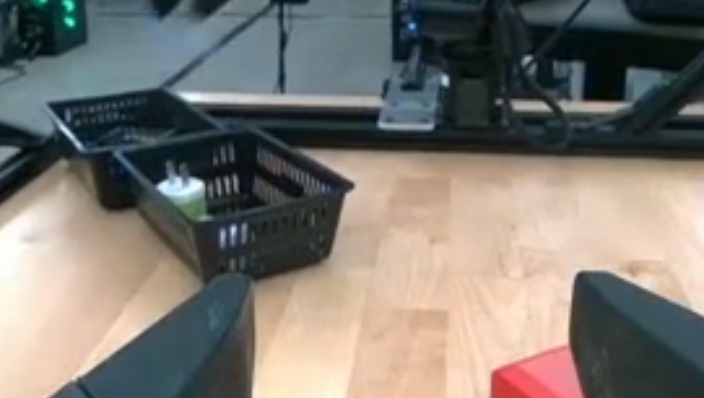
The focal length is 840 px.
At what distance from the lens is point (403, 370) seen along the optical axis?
0.440 m

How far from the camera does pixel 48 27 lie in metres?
4.672

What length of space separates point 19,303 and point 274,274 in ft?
0.507

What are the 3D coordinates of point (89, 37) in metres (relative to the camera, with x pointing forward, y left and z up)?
(5.026, 1.598, 0.982)

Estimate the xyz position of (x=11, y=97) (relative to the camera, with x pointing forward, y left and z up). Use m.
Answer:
(3.952, 1.629, 0.486)

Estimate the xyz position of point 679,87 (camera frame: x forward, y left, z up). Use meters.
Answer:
(0.728, -0.282, 0.097)

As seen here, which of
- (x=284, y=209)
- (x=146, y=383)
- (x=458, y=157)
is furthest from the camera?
(x=458, y=157)

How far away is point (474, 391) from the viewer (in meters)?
0.424

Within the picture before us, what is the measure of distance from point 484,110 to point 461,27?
82 mm

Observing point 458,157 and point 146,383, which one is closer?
point 146,383

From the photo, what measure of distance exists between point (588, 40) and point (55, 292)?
0.709 meters

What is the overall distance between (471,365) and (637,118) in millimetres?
388

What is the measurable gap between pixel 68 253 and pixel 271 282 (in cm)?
14.8

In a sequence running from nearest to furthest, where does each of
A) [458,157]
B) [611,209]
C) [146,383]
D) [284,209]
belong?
1. [146,383]
2. [284,209]
3. [611,209]
4. [458,157]

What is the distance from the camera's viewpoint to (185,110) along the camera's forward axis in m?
0.724

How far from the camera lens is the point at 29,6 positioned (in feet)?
15.066

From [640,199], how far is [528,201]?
0.087 metres

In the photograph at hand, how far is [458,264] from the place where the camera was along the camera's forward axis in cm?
55.1

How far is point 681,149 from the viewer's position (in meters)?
0.734

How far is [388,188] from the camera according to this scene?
673 mm

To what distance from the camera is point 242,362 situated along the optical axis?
94 millimetres

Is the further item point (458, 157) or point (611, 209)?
point (458, 157)

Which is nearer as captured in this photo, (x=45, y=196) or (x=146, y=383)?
(x=146, y=383)
